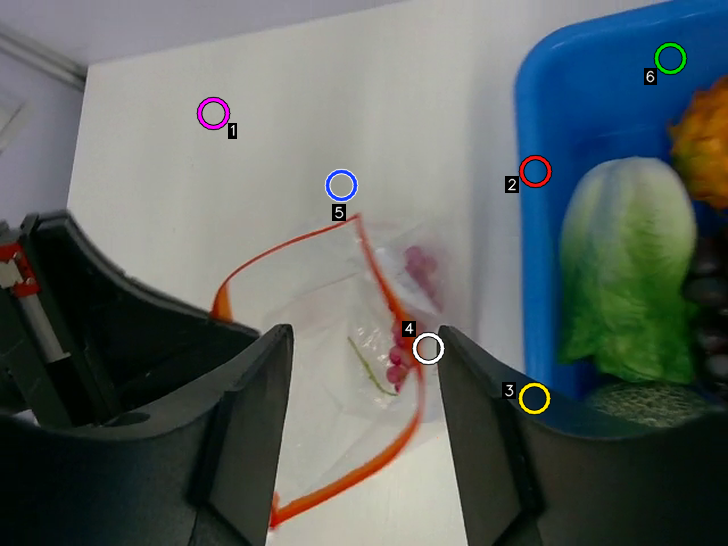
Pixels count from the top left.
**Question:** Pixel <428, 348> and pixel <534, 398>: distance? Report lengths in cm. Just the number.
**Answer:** 37.4

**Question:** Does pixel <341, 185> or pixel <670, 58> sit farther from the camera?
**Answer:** pixel <341, 185>

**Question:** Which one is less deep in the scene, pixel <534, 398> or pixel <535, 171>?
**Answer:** pixel <534, 398>

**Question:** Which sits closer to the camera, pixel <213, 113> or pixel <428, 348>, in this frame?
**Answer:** pixel <428, 348>

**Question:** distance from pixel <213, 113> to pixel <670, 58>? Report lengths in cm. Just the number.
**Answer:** 52.5

